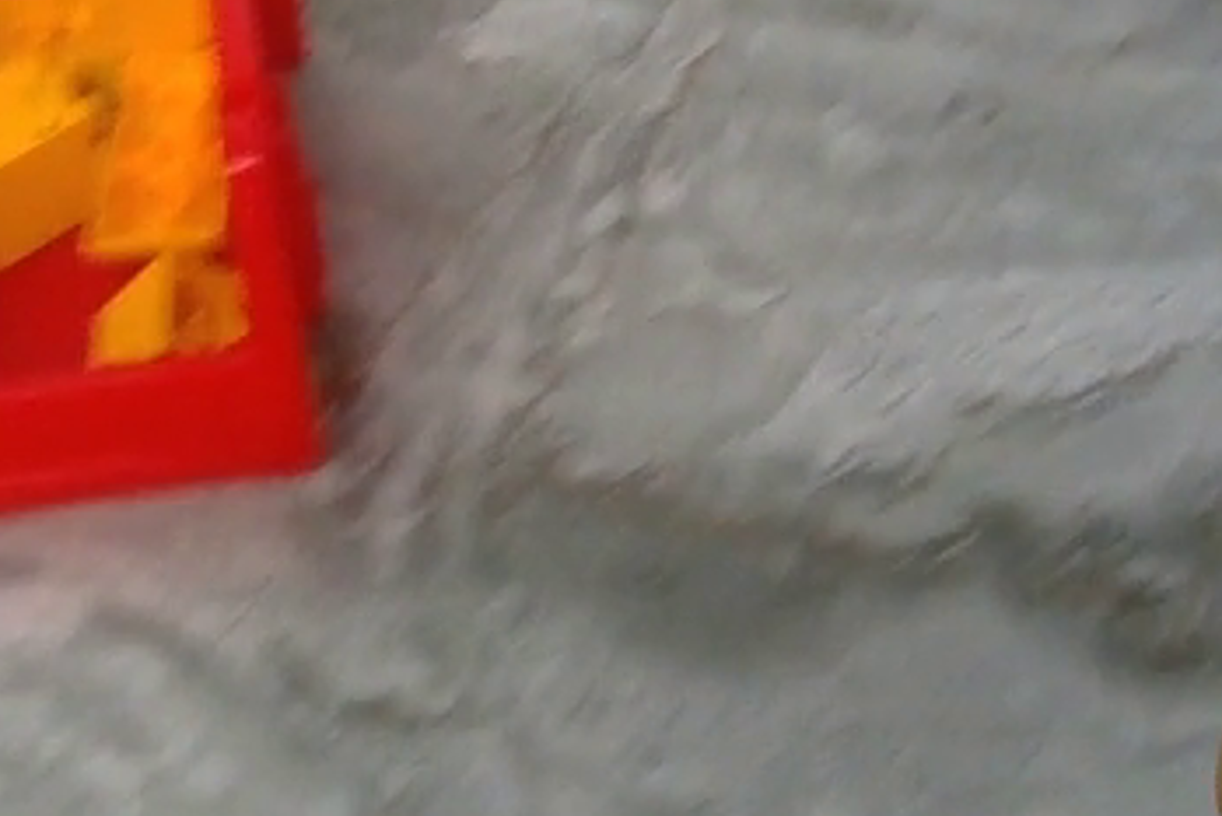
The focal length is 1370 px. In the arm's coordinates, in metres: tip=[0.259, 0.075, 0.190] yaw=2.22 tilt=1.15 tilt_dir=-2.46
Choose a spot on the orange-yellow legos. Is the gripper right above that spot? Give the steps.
Orange-yellow legos: at (85, 103)
Where the gripper would land: below the image
Gap right in the image ≈ -0.127 m
Gap up in the image ≈ 0.215 m
Image right, in the arm's axes = (cos(yaw), sin(yaw)) = (cos(2.22), sin(2.22)) = (-0.605, 0.797)
Image up, in the arm's axes = (-sin(yaw), cos(yaw)) = (-0.797, -0.605)
Move = gap right × image right + gap up × image up = -0.127 × (-0.605, 0.797) + 0.215 × (-0.797, -0.605) = (-0.095, -0.231) m
New position = tip + move = (0.259, 0.075) + (-0.095, -0.231) = (0.164, -0.156) m
Length of the move = √((-0.095)² + (-0.231)²) = 0.250 m
Lined up (within 0.02 m)? 0.250 ≥ 0.02, so no
